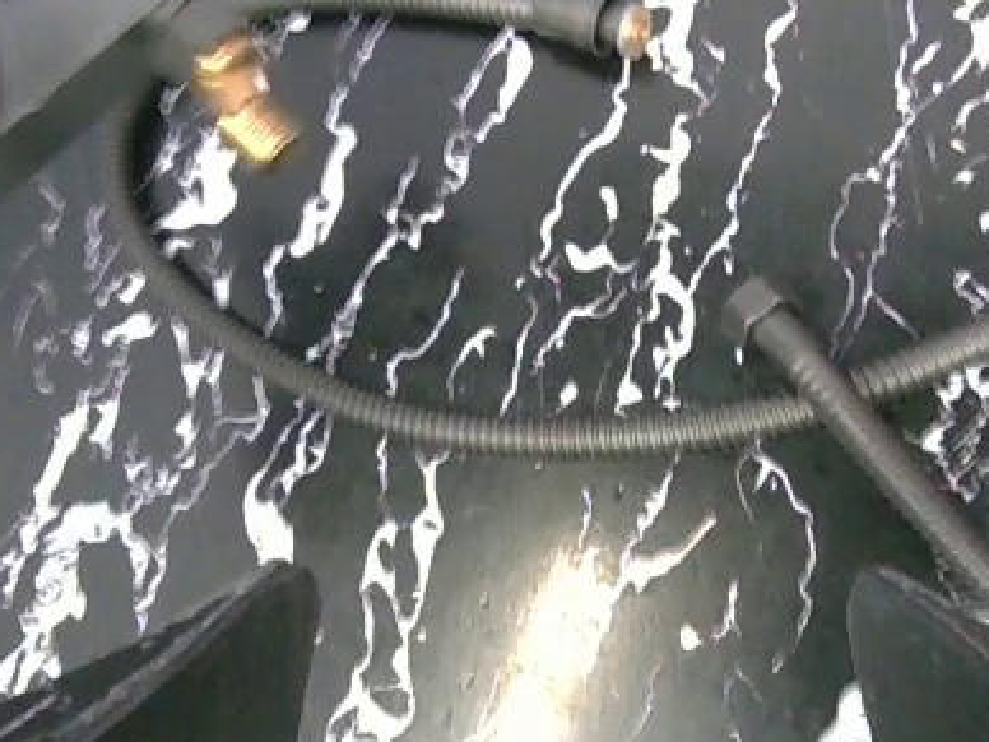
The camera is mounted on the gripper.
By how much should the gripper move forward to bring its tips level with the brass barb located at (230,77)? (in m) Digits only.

0.182

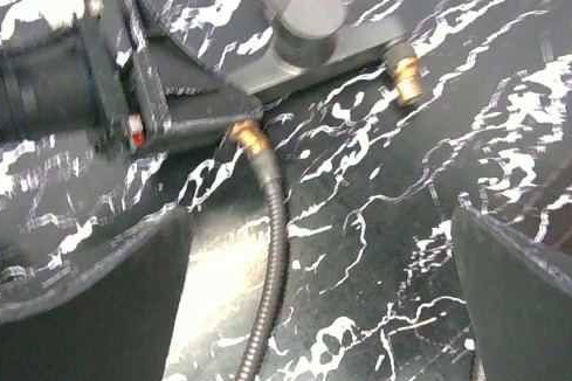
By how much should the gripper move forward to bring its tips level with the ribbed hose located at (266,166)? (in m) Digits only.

0.146

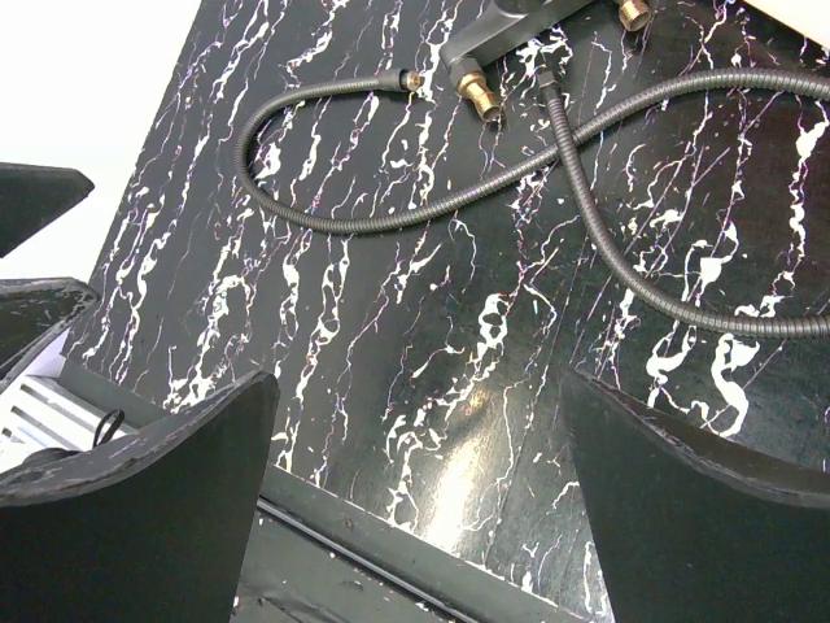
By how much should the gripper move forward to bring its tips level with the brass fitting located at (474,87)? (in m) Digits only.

0.351

